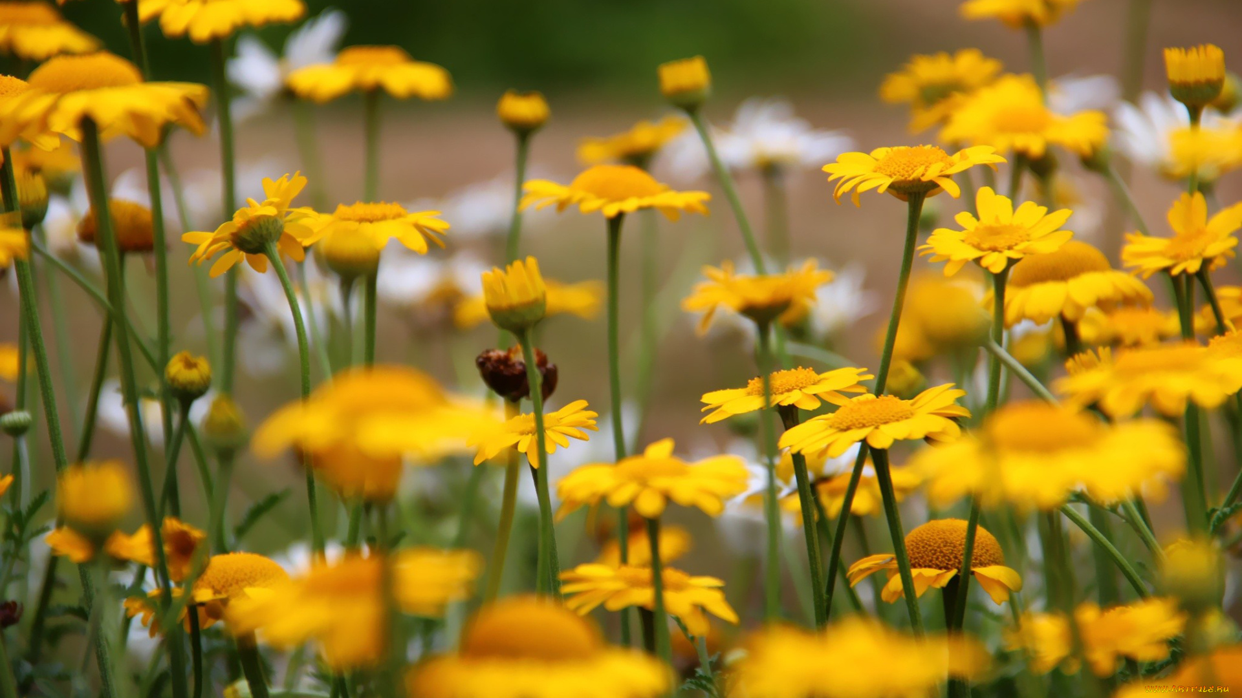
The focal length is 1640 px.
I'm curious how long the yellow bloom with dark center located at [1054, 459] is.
around 4.1 cm
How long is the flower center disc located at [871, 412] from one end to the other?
around 1.5 cm
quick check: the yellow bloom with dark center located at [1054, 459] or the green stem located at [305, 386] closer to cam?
the yellow bloom with dark center
